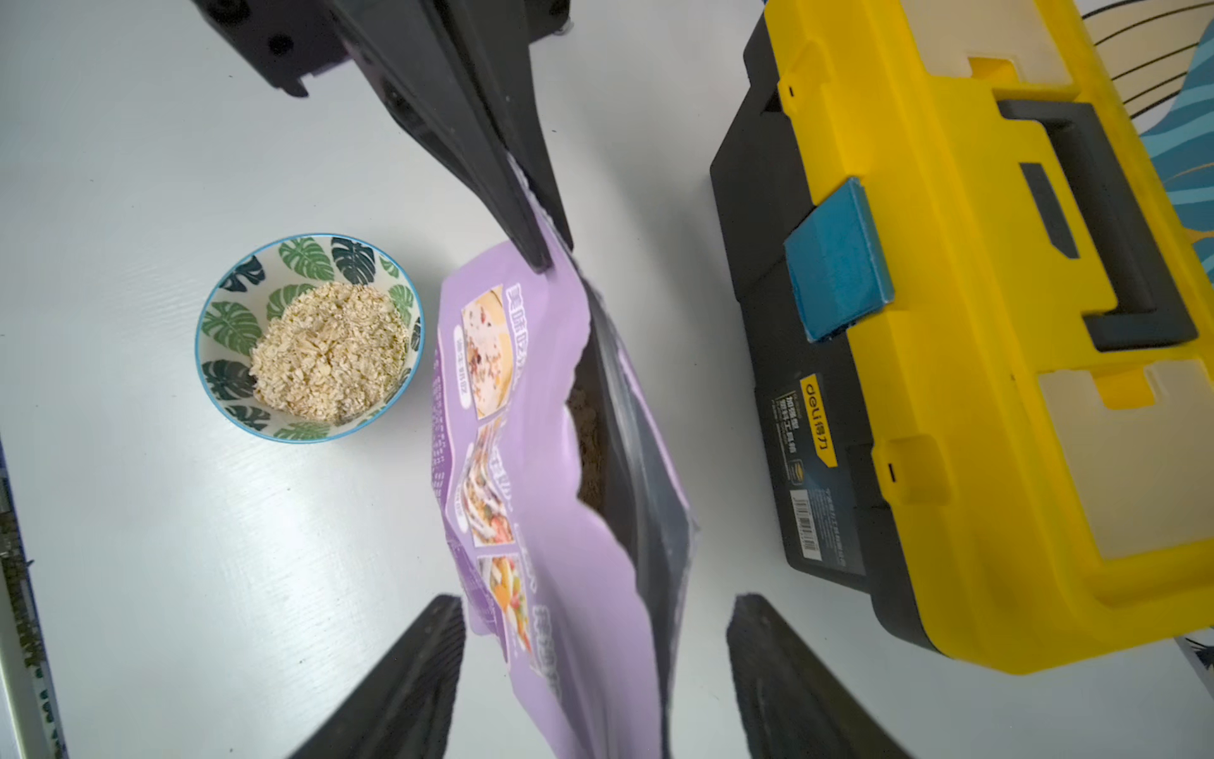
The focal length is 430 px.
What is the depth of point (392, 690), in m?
0.067
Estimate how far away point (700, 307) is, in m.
0.362
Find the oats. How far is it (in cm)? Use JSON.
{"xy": [329, 351], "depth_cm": 26.6}
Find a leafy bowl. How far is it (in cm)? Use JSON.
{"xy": [229, 321], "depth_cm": 25.5}
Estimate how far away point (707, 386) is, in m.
0.346
